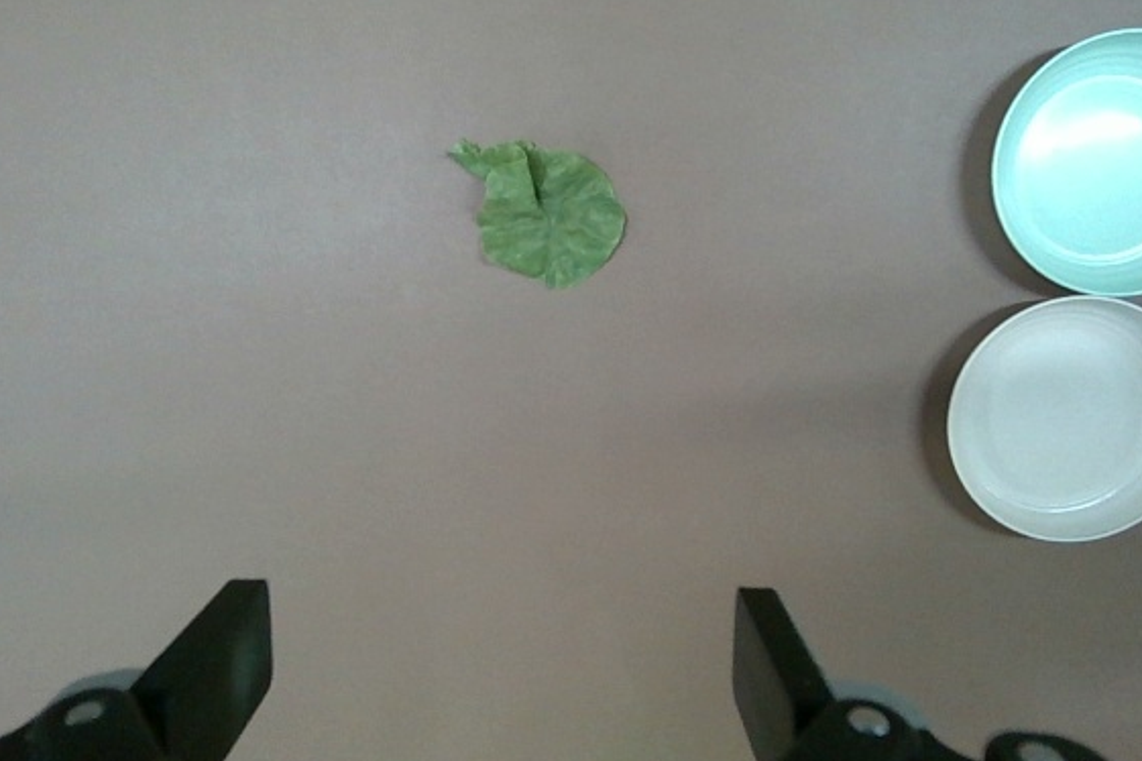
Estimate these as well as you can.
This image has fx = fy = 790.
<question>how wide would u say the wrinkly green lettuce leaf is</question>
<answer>11.0 cm</answer>
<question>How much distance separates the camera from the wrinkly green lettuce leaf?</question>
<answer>62.7 cm</answer>
